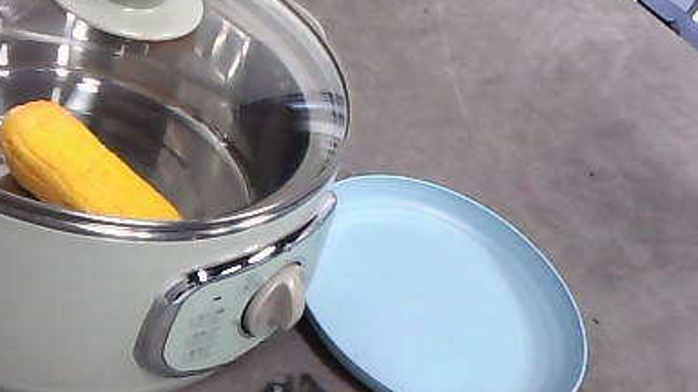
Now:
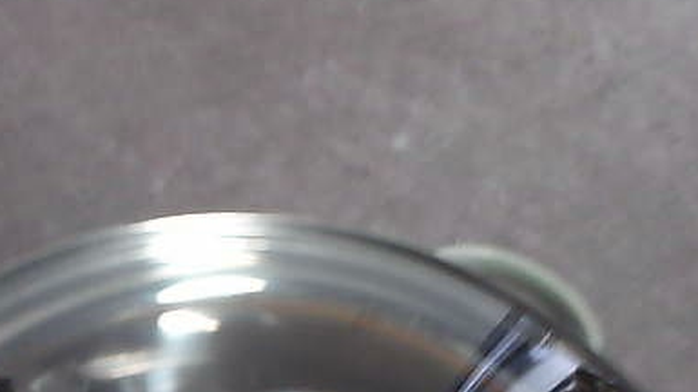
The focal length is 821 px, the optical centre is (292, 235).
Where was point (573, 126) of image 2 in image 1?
[398, 40]
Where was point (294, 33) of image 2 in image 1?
out of view
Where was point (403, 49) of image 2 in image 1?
out of view
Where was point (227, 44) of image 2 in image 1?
out of view
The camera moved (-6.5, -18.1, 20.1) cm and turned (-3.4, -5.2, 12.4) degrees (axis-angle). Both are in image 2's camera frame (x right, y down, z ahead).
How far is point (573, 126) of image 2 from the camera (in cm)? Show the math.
In image 1: (398, 40)
Lens distortion: small
With the camera's turn undone = (398, 40) rotated by (3.4, 5.2, -12.4) degrees = (425, -42)
Disparity in y = -42 - 126 = -168 px
Pixels from centre = -42 - 235 = -277 px
Depth = (focal length * move down - pixels from centre * move ahead) / disparity = (821 * (-18.1) - (-277) * 20.1) / (-168) = (-14860.1 - (-5567.7)) / (-168) = -9292.4 / (-168) = 55.3 cm
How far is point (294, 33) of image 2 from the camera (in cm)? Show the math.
In image 1: out of view, so can't triangulate
Depth by eye ≈ 59.9 cm
